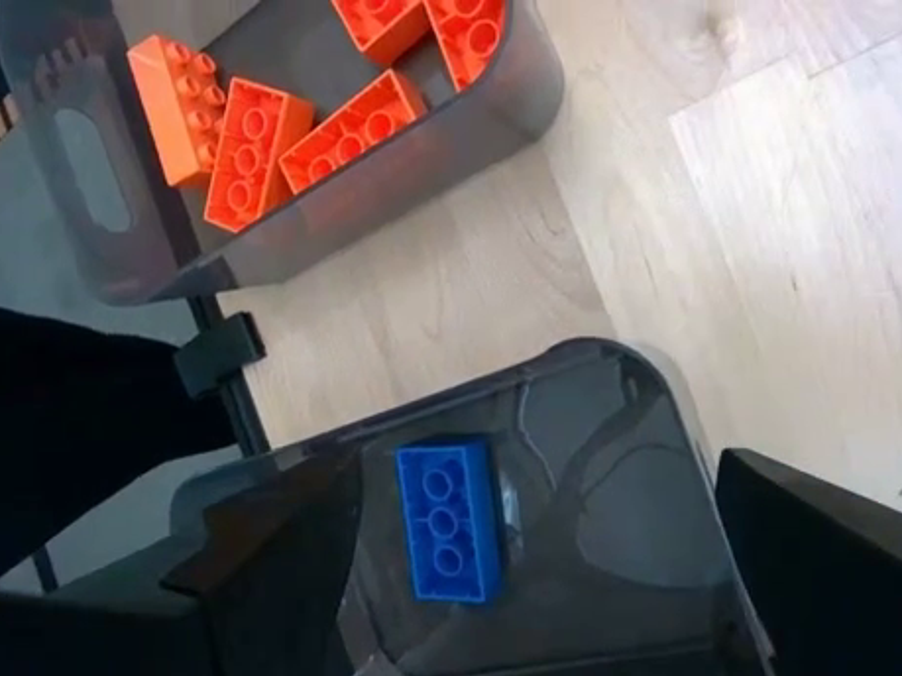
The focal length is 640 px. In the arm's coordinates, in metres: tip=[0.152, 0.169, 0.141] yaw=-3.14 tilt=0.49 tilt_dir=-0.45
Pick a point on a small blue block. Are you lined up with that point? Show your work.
Small blue block: pixel (443, 470)
Going straight down, the gripper lands at: (688, 356)
Gap right in the picture: about -0.088 m
Gap up in the picture: about -0.048 m
Picture right, in the arm's axes = (cos(yaw), sin(yaw)) = (cos(-3.14), sin(-3.14)) = (-1.000, -0.002)
Picture up, in the arm's axes = (-sin(yaw), cos(yaw)) = (0.002, -1.000)
Move = gap right * picture right + gap up * picture up = -0.088 * (-1.000, -0.002) + (-0.048) * (0.002, -1.000) = (0.088, 0.048) m
Target = tip + move = (0.152, 0.169) + (0.088, 0.048) = (0.240, 0.217) m
Length of the move = sqrt(0.088^2 + 0.048^2) = 0.100 m
Lined up (within 0.02 m)? 0.100 >= 0.02, so no
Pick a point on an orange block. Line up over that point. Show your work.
Orange block: pixel (173, 71)
Going straight down, the gripper lands at: (688, 356)
Gap right in the picture: about -0.223 m
Gap up in the picture: about 0.119 m
Picture right, in the arm's axes = (cos(yaw), sin(yaw)) = (cos(-3.14), sin(-3.14)) = (-1.000, -0.002)
Picture up, in the arm's axes = (-sin(yaw), cos(yaw)) = (0.002, -1.000)
Move = gap right * picture right + gap up * picture up = -0.223 * (-1.000, -0.002) + 0.119 * (0.002, -1.000) = (0.223, -0.119) m
Target = tip + move = (0.152, 0.169) + (0.223, -0.119) = (0.375, 0.050) m
Length of the move = sqrt(0.223^2 + (-0.119)^2) = 0.253 m
Lined up already (within 0.02 m)? 0.253 >= 0.02, so no
